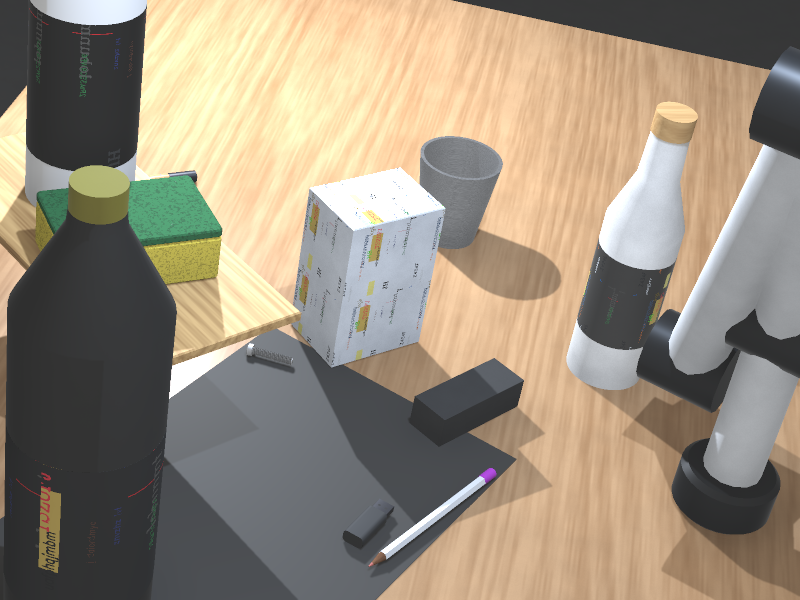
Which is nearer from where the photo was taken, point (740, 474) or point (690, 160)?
point (740, 474)

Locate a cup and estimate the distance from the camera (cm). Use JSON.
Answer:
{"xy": [459, 191], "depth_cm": 132.1}

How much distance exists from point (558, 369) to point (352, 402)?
0.579 ft

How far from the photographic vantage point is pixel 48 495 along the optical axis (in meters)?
0.86

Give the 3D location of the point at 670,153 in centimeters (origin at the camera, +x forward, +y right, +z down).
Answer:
(113.2, 19.2, -10.4)

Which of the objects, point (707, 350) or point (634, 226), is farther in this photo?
point (634, 226)

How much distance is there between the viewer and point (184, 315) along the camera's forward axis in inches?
40.61

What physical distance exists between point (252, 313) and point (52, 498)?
22.7cm

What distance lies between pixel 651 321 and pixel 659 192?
11.2cm

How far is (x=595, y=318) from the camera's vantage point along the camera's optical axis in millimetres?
1210

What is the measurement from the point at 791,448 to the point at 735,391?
160 millimetres

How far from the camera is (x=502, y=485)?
3.703 feet

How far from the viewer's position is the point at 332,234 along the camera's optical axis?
3.802ft

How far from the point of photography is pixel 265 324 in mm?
1038

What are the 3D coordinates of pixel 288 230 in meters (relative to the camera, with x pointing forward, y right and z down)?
(1.350, -0.094, -0.059)

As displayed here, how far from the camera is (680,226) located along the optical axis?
1168 mm

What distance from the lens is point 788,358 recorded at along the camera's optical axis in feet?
3.39

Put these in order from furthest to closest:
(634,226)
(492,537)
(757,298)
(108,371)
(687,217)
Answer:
(687,217)
(634,226)
(492,537)
(757,298)
(108,371)
